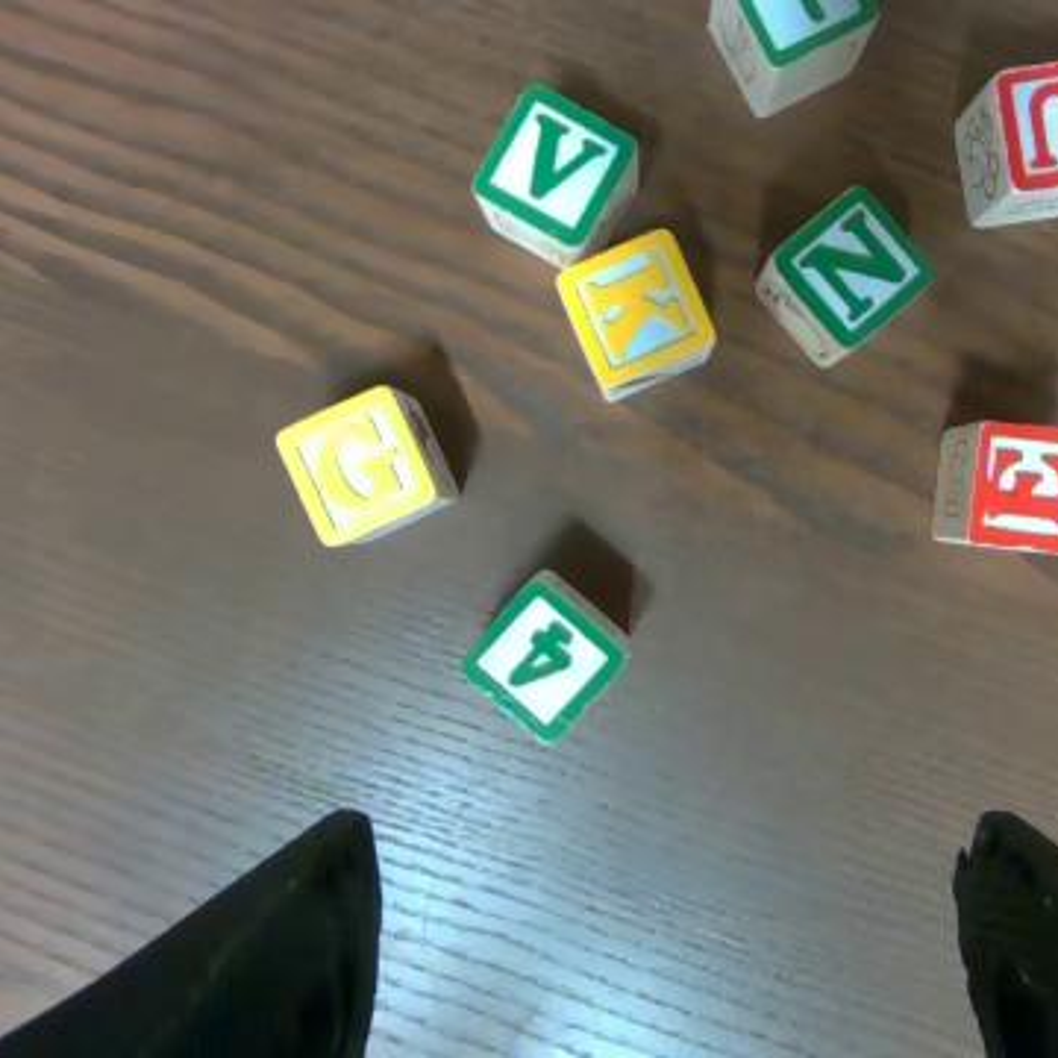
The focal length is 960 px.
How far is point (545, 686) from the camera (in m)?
0.228
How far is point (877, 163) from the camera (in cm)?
25.7
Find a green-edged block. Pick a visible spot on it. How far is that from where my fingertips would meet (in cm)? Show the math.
Where the fingertips would meet: pixel (653, 868), depth ≈ 9.5 cm
Green-edged block: pixel (548, 659), depth ≈ 22.8 cm
Ahead = object depth - fingertip depth = 22.8 - 9.5 = 13.3 cm
Right of the fingertips ≈ -2.6 cm
Down from the fingertips ≈ -0.3 cm
Straight-line distance = √(ahead² + right² + down²) = √(13.3² + (-2.6)² + (-0.3)²) = 13.6 cm
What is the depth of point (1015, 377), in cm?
26.0
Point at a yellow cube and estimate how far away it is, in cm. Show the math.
Pixel: (633, 298)
Opposite edges: (609, 250), (665, 376)
Span in pixels = √((665 - 609)² + (376 - 250)²) = 138 px
Physical span ≈ 3.3 cm
Depth = focal length × physical span / span in pixels = 960 × 3.3 / 138 = 23.0 cm
